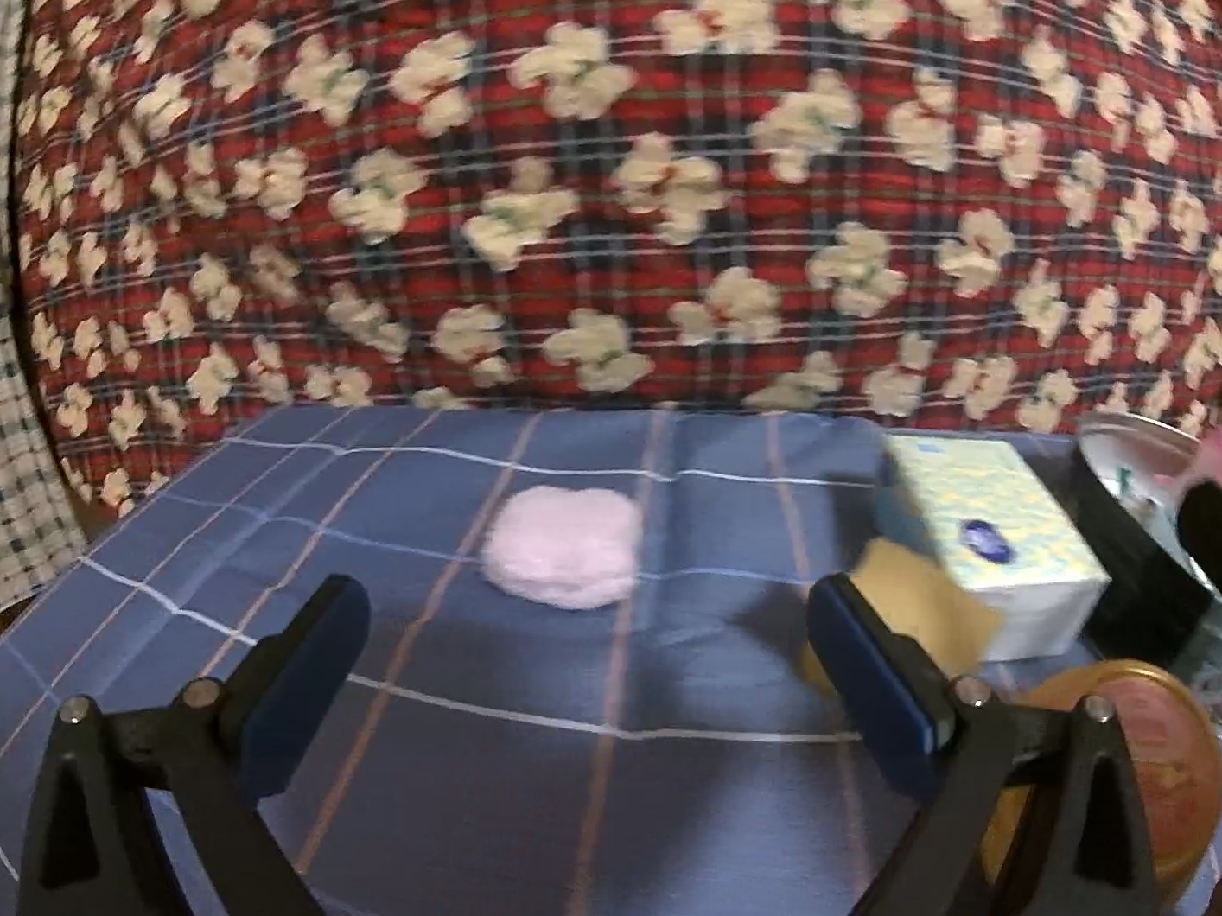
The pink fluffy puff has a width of 69 mm.
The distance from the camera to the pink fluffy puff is 224 mm.
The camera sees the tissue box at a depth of 162 mm.
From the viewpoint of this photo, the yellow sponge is 149 mm away.
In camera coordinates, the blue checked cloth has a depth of 155 mm.
